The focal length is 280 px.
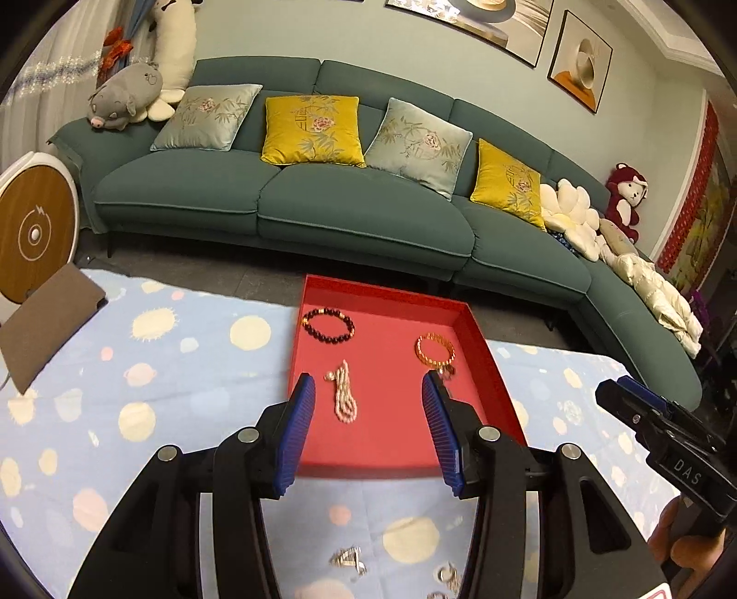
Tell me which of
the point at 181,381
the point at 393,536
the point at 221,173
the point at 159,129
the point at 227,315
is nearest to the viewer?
the point at 393,536

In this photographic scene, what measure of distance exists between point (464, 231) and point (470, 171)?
55.7 centimetres

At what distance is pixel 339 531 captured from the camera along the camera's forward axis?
0.186 meters

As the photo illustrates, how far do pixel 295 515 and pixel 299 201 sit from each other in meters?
0.779

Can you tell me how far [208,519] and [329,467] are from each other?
11.9 cm

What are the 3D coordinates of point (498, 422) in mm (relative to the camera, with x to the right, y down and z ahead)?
(150, 132, 292)

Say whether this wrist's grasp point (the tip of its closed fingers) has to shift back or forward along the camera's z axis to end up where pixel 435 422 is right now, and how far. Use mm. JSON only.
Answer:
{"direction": "back", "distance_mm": 32}

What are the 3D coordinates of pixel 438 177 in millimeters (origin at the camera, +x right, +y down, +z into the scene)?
(288, -560, 1093)

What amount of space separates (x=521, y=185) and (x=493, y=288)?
58.7cm

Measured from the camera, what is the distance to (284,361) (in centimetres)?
30.9

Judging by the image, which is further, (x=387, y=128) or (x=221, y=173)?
(x=387, y=128)

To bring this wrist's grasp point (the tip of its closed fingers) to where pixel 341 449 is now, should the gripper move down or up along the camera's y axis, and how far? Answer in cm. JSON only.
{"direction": "down", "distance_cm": 9.8}

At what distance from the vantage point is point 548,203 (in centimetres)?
123.6

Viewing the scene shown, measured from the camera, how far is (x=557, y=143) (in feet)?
4.342

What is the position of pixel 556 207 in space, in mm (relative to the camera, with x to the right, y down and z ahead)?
(1024, -563, 1252)

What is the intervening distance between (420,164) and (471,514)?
3.874ft

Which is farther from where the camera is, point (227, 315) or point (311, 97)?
point (311, 97)

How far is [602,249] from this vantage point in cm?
132.4

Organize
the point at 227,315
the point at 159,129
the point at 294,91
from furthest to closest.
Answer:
the point at 294,91, the point at 159,129, the point at 227,315

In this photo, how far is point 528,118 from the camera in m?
1.239

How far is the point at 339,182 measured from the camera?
87.9cm

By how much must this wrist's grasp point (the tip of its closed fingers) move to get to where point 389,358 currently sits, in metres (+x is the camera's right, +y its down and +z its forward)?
(0.024, 0.026, 0.226)

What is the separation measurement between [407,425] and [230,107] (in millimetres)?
1287

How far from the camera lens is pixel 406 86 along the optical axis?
109.7 centimetres

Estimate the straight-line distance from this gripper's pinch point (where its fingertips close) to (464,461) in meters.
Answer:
0.067

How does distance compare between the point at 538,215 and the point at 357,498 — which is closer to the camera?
the point at 357,498

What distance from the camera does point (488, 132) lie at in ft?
3.982
